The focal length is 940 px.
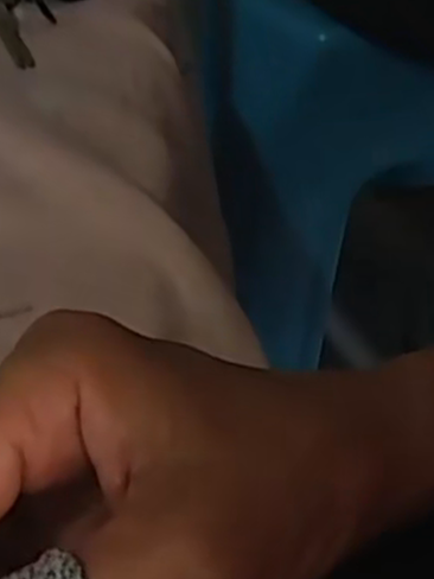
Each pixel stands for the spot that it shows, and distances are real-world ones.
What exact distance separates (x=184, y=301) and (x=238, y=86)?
178mm

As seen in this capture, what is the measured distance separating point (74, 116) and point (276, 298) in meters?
0.187

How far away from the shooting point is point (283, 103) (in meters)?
0.473

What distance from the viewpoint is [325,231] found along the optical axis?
51.3 cm

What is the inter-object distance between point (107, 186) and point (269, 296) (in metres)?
0.194

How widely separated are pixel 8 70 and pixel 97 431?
245 millimetres

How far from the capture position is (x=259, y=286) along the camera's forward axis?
0.512 m

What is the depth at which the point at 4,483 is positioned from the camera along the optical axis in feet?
0.622

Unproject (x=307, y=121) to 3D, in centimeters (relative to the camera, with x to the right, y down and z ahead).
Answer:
(4.4, -8.1, 47.7)

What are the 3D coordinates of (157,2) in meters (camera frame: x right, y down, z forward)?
(-0.027, -0.126, 0.439)

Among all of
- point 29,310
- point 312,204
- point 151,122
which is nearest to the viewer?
point 29,310

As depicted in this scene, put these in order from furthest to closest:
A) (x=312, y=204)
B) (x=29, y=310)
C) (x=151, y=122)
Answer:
(x=312, y=204)
(x=151, y=122)
(x=29, y=310)

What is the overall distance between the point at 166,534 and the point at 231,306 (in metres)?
0.159

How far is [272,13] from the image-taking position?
0.444 metres

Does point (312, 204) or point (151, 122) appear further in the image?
point (312, 204)

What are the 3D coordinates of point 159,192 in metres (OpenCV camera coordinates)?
(-0.021, -0.035, 0.351)

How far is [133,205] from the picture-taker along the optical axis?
337 mm

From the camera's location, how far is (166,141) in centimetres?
37.3

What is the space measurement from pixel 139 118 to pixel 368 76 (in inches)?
5.19

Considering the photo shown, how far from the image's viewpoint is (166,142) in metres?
0.372

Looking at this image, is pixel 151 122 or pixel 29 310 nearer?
pixel 29 310

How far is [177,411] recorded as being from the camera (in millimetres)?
193
